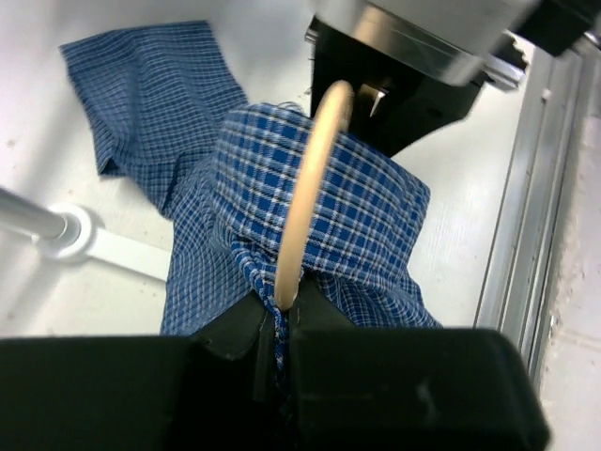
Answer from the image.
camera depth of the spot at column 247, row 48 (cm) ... 43.7
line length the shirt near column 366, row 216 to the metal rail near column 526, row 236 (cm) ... 39.9
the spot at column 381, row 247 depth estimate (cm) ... 14.6
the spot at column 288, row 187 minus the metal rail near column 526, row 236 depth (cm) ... -32.0
